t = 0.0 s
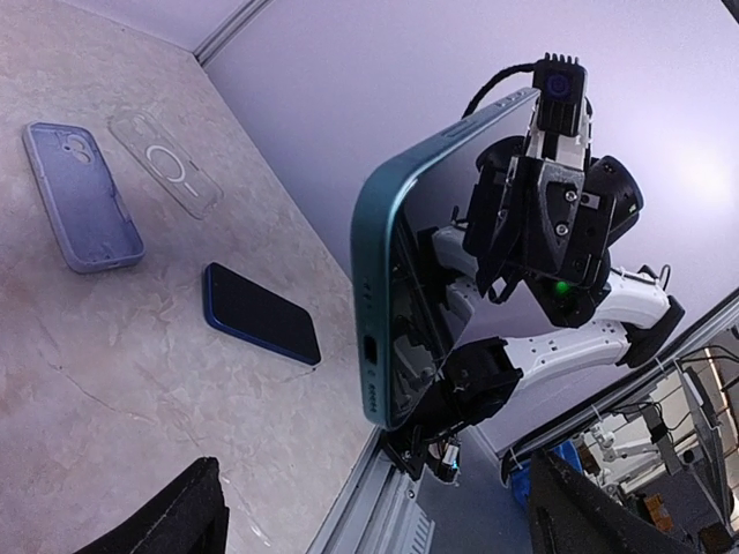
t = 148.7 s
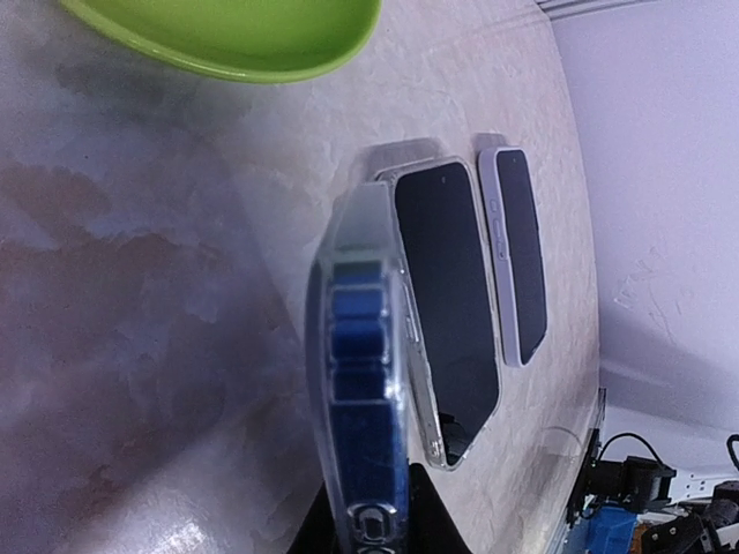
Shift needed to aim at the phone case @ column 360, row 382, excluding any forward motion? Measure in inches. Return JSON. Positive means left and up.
{"left_in": 0.1, "up_in": 2.0}
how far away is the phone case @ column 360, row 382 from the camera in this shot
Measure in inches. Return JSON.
{"result_in": 2.2}
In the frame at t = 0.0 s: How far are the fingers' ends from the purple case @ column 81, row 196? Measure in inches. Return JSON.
{"result_in": 12.4}
